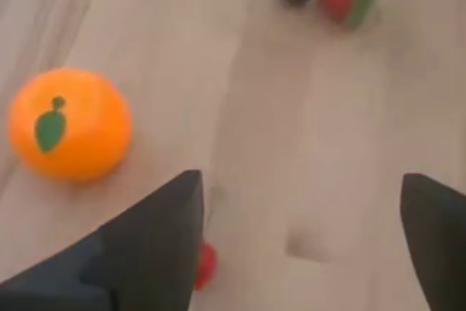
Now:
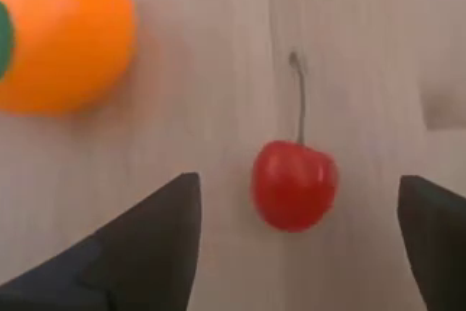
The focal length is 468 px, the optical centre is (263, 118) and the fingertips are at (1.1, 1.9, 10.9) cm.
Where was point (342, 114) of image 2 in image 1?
[235, 229]
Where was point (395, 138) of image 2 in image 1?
[264, 253]
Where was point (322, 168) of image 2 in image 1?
[208, 253]
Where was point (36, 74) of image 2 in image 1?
[67, 155]
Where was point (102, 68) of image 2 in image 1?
[102, 162]
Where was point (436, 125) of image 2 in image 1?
[291, 252]
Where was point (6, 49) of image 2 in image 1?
[56, 139]
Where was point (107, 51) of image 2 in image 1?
[109, 153]
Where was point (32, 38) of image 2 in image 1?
[72, 136]
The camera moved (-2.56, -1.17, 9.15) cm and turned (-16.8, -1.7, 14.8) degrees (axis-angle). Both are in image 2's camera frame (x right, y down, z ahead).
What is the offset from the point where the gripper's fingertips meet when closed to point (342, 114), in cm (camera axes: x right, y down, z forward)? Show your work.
Same point in image 1: (235, 229)
Lens distortion: small
With the camera's turn undone = (235, 229) rotated by (16.8, 1.7, -14.8) degrees = (260, 93)
Shift in x = 260 - 342 = -82 px
Pixels from centre = 260 - 263 = -3 px
Depth = (focal length * move right - pixels from centre * move ahead) / shift = (468 * (-2.56) - (-3) * 9.15) / (-82) = (-1198.08 - (-27.45)) / (-82) = -1170.63 / (-82) = 14.3 cm
Right of the camera = (x - centre x) * depth / focal length = (342 - 263) * 14.3 / 468 = 2.4 cm
Down from the camera = (y - centre y) * depth / focal length = (114 - 118) * 14.3 / 468 = -0.1 cm
Offset = (right, down, depth) - fingertips = (2.4, -0.1, 14.3) - (1.1, 1.9, 10.9) = (1.3, -2.0, 3.4) cm
Between the fingers? no
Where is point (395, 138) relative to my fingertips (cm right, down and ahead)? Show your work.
Same point in image 1: (264, 253)
Lens distortion: small
With the camera's turn undone = (264, 253) rotated by (16.8, 1.7, -14.8) degrees = (293, 107)
Shift in x = 293 - 395 = -102 px
Pixels from centre = 293 - 263 = 30 px
Depth = (focal length * move right - pixels from centre * move ahead) / shift = (468 * (-2.56) - 30 * 9.15) / (-102) = (-1198.08 - 274.5) / (-102) = -1472.58 / (-102) = 14.4 cm
Right of the camera = (x - centre x) * depth / focal length = (395 - 263) * 14.4 / 468 = 4.1 cm
Down from the camera = (y - centre y) * depth / focal length = (138 - 118) * 14.4 / 468 = 0.6 cm
Offset = (right, down, depth) - fingertips = (4.1, 0.6, 14.4) - (1.1, 1.9, 10.9) = (3.0, -1.3, 3.5) cm
Between the fingers? no
